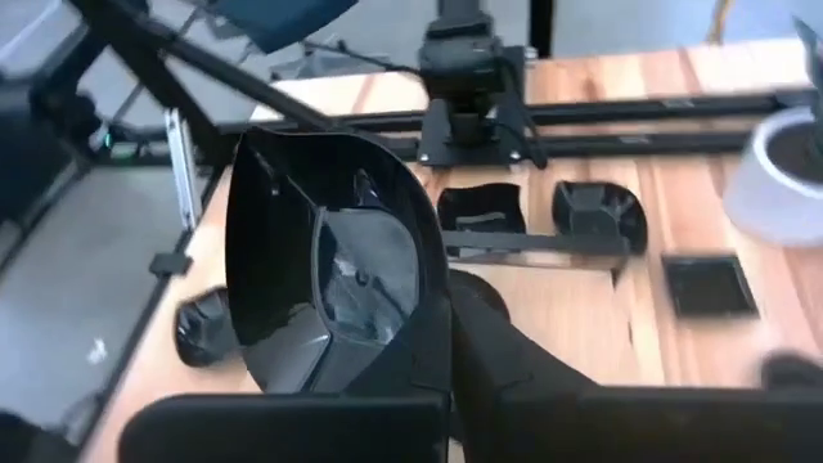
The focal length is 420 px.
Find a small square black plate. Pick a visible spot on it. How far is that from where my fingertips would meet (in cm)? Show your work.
Where the fingertips would meet: pixel (449, 306), depth ≈ 10.9 cm
Small square black plate: pixel (710, 293), depth ≈ 36.2 cm
Forward = object depth - fingertip depth = 36.2 - 10.9 = 25.3 cm
Right of the fingertips ≈ 25.4 cm
Down from the fingertips ≈ 3.3 cm
Total distance = sqrt(forward^2 + right^2 + down^2) = sqrt(25.3^2 + 25.4^2 + 3.3^2) = 36.0 cm
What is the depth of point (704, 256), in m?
0.378
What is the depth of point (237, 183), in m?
0.138
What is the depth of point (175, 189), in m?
0.552
